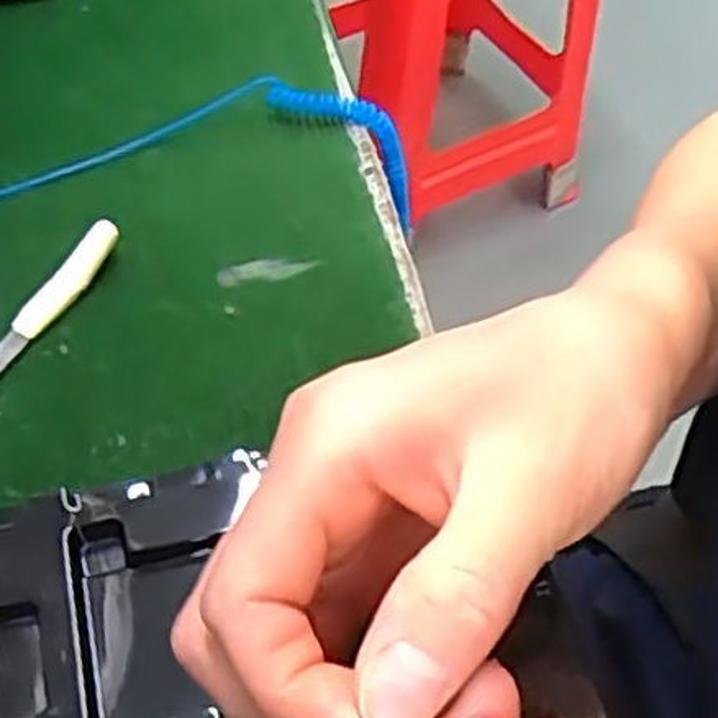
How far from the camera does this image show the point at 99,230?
407 millimetres

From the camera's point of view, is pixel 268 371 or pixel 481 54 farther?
pixel 481 54

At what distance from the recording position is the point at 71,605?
0.900ft

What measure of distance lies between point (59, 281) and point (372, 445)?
0.242m

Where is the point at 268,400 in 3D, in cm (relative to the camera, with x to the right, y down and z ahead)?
(-3.5, 1.6, 38.0)

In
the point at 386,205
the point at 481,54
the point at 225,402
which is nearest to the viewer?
the point at 225,402

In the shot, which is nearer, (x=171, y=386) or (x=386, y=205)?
(x=171, y=386)

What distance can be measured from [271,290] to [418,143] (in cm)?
88.3

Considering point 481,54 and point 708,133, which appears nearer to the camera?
point 708,133

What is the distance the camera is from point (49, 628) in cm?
26.9

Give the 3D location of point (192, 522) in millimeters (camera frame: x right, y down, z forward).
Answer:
(-49, 48, 288)

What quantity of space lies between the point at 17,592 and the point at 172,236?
7.67 inches

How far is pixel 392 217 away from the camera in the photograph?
438mm

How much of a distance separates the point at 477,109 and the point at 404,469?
161.3 centimetres

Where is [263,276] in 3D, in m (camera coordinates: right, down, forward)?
(-0.041, -0.034, 0.417)

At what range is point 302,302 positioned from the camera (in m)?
0.411

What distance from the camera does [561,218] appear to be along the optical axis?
1.531 metres

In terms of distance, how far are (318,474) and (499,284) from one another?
4.498 ft

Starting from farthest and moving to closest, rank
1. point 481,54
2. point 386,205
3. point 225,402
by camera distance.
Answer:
point 481,54
point 386,205
point 225,402

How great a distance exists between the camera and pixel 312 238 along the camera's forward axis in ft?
1.412

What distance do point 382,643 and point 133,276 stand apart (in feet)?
0.864

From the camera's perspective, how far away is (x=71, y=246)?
0.422 metres

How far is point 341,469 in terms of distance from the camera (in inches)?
7.66
